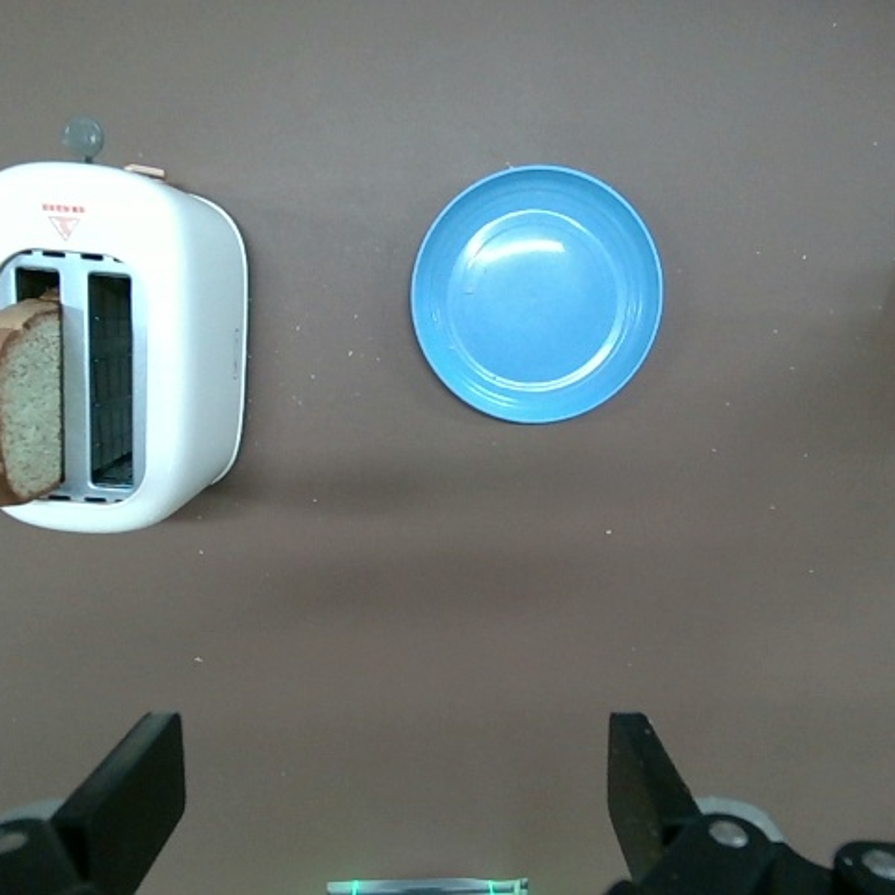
Moving the top bread slice at (10, 355) over to the blue plate at (536, 271) requires a horizontal shift in the frame to the right.
the depth move for the top bread slice at (10, 355) to reach the blue plate at (536, 271), relative to the camera, is farther
If the robot picked up the top bread slice at (10, 355), it would carry it to the toaster at (146, 260) by moving it to the right in the frame.
